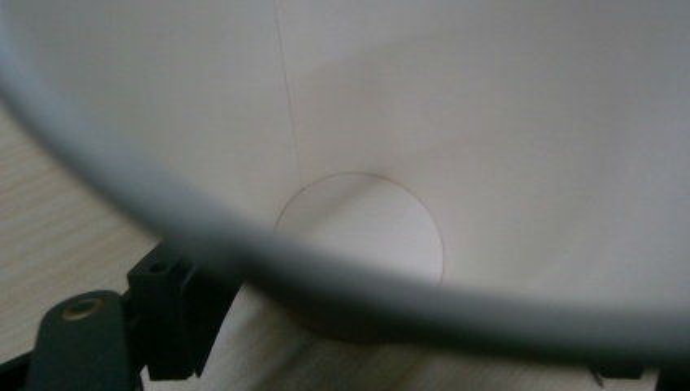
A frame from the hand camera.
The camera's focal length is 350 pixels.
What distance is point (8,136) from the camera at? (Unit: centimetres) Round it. It's about 14 centimetres away.
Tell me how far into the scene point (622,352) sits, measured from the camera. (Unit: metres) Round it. The camera is 0.10 metres from point (622,352).
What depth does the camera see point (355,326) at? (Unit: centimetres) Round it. About 10 centimetres.
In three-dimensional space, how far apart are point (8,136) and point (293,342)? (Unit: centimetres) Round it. approx 14 centimetres
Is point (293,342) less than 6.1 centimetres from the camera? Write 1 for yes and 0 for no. 0
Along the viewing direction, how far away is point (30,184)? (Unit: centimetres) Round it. Around 13 centimetres.
